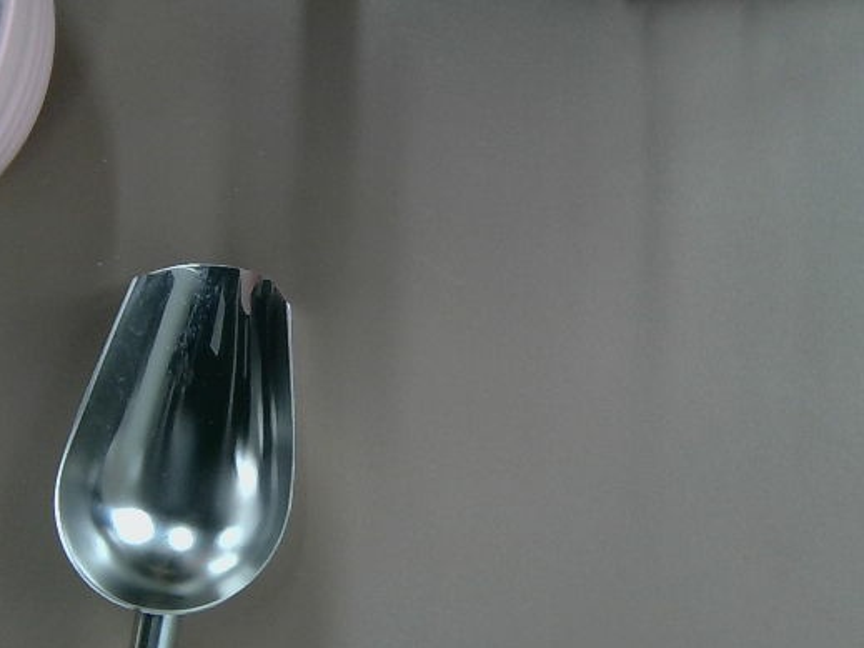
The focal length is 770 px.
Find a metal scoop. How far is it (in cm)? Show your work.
Location: (177, 465)
Edges: (57, 480), (272, 552)
Apparent size = sqrt((272 - 57)^2 + (552 - 480)^2) = 227 px
Actual size ≈ 9.5 cm
Distance = focal length * actual size / apparent size = 770 * 9.5 / 227 = 32.2 cm
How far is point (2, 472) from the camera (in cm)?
36.3
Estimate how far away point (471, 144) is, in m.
0.346
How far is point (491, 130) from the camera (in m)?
0.345
